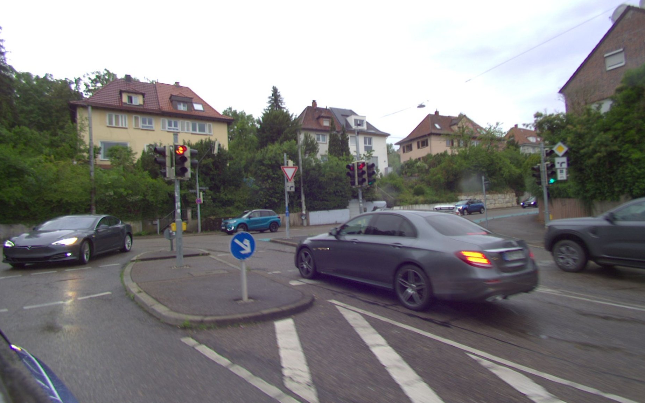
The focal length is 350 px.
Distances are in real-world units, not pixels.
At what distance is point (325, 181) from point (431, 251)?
103 feet

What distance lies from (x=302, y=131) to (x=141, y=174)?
24196 mm

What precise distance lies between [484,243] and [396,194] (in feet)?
135

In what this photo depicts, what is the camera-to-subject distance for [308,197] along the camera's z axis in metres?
35.8

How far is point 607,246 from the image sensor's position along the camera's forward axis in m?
8.02

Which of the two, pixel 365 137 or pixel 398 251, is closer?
pixel 398 251

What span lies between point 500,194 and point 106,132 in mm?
51426

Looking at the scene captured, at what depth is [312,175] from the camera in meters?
34.5

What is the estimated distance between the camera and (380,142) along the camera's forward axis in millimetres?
53984

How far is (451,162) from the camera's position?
51.6m

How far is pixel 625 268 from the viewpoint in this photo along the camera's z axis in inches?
291

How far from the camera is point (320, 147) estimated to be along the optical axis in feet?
160

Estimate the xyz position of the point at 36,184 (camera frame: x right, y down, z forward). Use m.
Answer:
(-18.77, -1.09, 22.96)

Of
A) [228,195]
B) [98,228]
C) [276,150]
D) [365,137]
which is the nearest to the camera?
[98,228]

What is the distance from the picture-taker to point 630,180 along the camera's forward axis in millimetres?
12969

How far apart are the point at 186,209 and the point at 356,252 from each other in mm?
26053

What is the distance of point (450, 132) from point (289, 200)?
133ft

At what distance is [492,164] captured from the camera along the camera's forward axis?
5230 cm

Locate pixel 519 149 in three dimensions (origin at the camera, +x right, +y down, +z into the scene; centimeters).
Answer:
(3572, -915, 6337)

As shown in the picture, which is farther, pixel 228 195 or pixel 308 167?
pixel 308 167

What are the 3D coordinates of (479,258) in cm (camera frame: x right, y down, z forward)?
(205, 72, 454)

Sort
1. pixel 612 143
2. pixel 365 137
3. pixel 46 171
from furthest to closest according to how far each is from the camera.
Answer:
pixel 365 137 → pixel 46 171 → pixel 612 143
